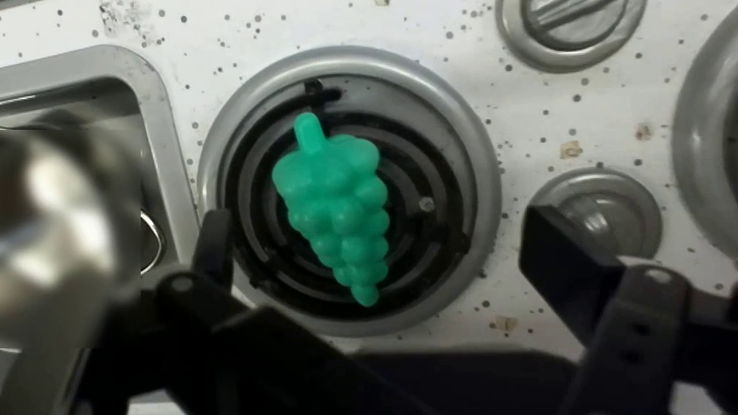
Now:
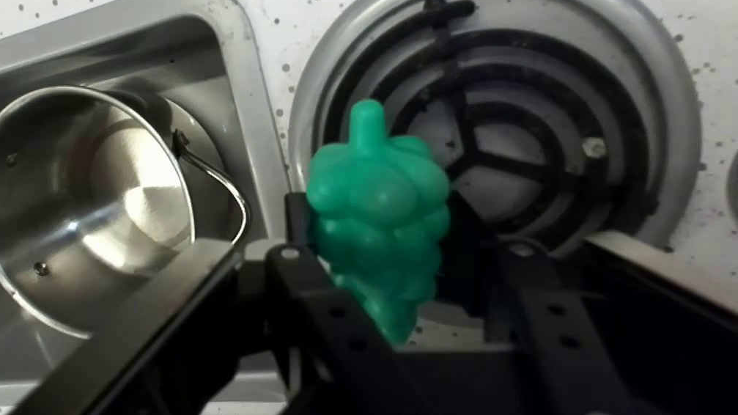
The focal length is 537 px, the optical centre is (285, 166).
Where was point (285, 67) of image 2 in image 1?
[194, 124]
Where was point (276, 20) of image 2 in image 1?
[187, 86]
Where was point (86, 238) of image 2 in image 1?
[10, 262]
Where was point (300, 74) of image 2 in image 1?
[207, 131]
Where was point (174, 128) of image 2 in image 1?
[96, 164]
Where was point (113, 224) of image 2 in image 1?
[38, 246]
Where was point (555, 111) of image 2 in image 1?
[400, 174]
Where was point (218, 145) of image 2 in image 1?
[136, 178]
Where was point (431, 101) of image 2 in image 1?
hidden
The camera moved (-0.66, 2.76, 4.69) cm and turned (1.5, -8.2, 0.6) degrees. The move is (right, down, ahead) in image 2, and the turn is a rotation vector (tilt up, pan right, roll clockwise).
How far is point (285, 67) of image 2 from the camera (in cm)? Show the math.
In image 1: (194, 124)
Lens distortion: small
Corrected for the turn = (194, 124) rotated by (-1.5, 8.2, -0.6) degrees = (271, 139)
Parallax in y = 139 - 67 = 72 px
Pixels from centre = 139 - 166 = -27 px
Depth = (focal length * move down - pixels from centre * move ahead) / parallax = (537 * 2.76 - (-27) * 4.69) / 72 = (1482.12 - (-126.63)) / 72 = 1608.75 / 72 = 22.3 cm
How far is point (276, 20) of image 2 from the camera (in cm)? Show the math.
In image 1: (187, 86)
Lens distortion: small
Corrected for the turn = (187, 86) rotated by (-1.5, 8.2, -0.6) degrees = (264, 102)
Parallax in y = 102 - 20 = 82 px
Pixels from centre = 102 - 166 = -64 px
Depth = (focal length * move down - pixels from centre * move ahead) / parallax = (537 * 2.76 - (-64) * 4.69) / 82 = (1482.12 - (-300.16)) / 82 = 1782.28 / 82 = 21.7 cm
